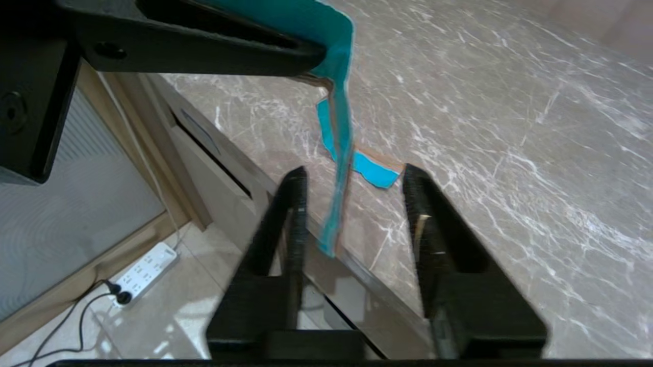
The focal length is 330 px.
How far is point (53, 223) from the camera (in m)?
0.833
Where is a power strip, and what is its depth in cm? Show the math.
Location: (145, 272)
Endpoints: (133, 265), (152, 285)
Apparent size = sqrt((152 - 133)^2 + (285 - 265)^2) = 28 px
True size ≈ 9.5 cm
Distance = focal length * true size / apparent size = 330 * 9.5 / 28 = 112.0 cm
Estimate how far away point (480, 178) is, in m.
0.347
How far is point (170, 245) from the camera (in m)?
1.160
